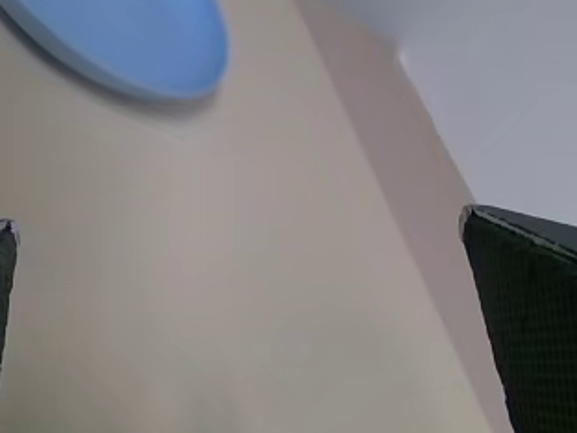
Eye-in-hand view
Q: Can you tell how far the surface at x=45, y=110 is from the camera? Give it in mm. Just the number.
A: 316
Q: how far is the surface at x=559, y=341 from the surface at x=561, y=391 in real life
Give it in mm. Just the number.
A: 5
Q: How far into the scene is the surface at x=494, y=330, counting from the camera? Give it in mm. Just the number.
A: 100
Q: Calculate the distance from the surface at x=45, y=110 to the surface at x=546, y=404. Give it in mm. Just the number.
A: 277
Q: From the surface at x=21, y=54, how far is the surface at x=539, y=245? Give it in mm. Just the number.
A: 291
